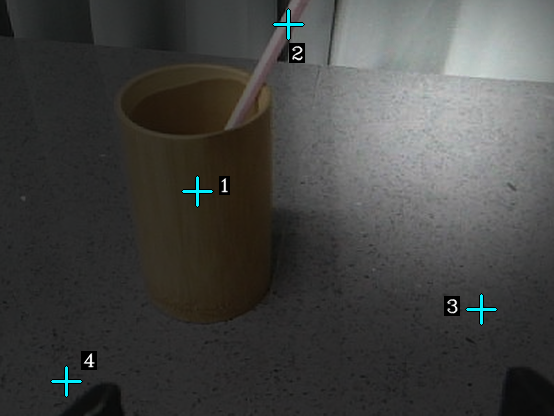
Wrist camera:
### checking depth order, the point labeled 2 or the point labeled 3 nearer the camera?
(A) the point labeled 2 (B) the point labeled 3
A

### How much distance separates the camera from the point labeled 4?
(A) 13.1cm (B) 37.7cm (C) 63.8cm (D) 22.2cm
B

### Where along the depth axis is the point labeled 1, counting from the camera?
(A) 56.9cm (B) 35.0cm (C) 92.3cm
B

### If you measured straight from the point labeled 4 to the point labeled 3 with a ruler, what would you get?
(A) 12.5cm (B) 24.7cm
B

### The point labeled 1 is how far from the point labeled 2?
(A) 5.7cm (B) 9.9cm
B

